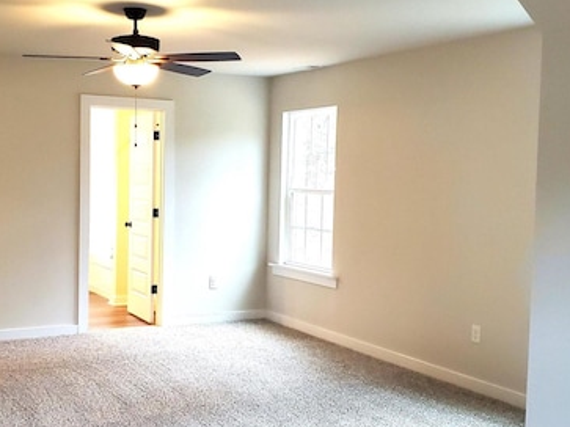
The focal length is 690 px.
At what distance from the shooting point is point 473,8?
3.84 metres

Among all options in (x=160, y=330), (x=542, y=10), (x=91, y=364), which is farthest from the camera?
(x=160, y=330)

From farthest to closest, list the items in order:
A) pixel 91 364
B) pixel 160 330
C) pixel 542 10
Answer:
pixel 160 330 > pixel 91 364 > pixel 542 10

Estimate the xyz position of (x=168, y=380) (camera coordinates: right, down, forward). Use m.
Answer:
(-0.77, 1.10, 4.54)

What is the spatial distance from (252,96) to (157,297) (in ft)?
6.86

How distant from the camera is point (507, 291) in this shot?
4.47 meters

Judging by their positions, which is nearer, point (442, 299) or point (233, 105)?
point (442, 299)

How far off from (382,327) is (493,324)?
1035 mm

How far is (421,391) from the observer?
4.55m

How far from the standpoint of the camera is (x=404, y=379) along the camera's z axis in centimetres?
483

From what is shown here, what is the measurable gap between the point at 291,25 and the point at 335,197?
1.91 metres

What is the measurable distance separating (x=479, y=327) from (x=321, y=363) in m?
1.16

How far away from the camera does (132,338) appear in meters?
5.75

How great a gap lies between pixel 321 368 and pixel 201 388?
39.1 inches

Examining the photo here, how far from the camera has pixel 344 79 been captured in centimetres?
574

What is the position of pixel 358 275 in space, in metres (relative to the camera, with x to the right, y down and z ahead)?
(0.58, 0.50, 5.62)

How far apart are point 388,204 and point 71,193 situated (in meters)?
2.63

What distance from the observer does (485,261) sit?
15.1ft

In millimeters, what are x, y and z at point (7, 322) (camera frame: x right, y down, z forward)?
(-2294, 903, 5560)

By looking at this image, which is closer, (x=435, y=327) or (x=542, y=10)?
(x=542, y=10)

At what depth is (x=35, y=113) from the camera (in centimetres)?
556

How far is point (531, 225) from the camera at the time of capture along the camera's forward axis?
4.32 metres
